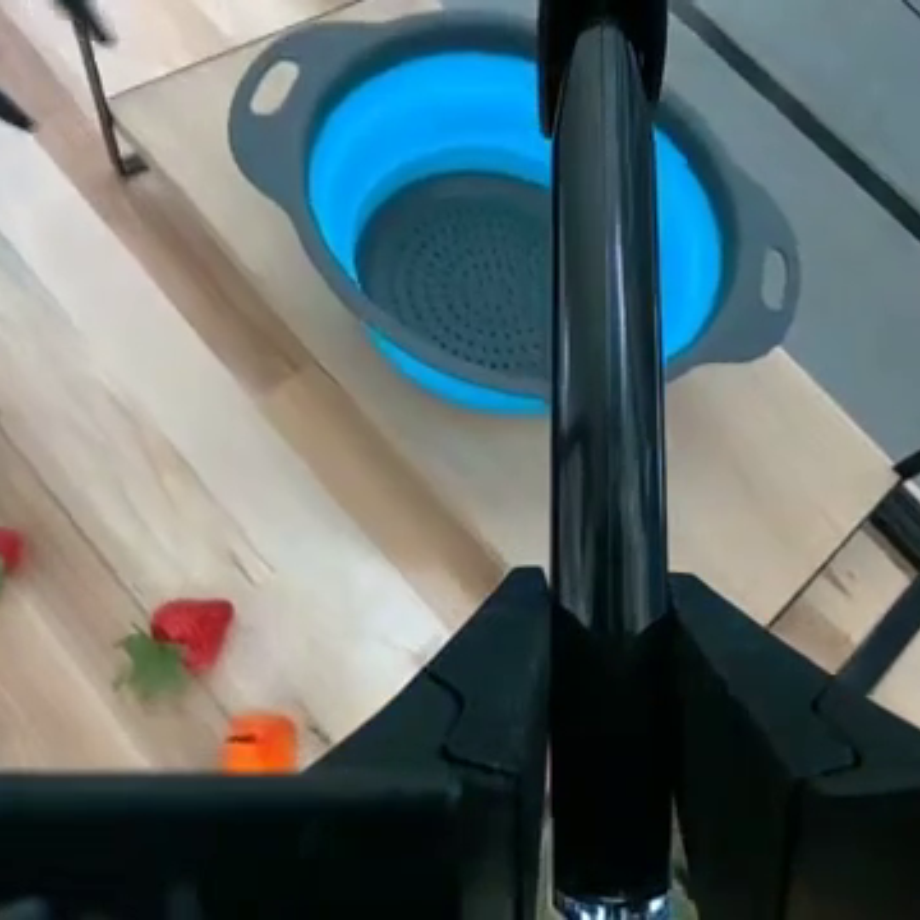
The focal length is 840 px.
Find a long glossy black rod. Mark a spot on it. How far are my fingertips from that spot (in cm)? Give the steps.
Where the fingertips would meet: pixel (607, 609), depth: about 10.9 cm
Long glossy black rod: pixel (612, 650), depth: about 8.9 cm
Ahead = object depth - fingertip depth = 8.9 - 10.9 = -2.0 cm
Right of the fingertips: about -0.1 cm
Down from the fingertips: about 0.1 cm
Total distance = sqrt(ahead^2 + right^2 + down^2) = sqrt((-2.0)^2 + (-0.1)^2 + 0.1^2) = 2.0 cm
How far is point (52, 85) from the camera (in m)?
0.464
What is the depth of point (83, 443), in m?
0.388
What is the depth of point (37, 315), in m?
0.408
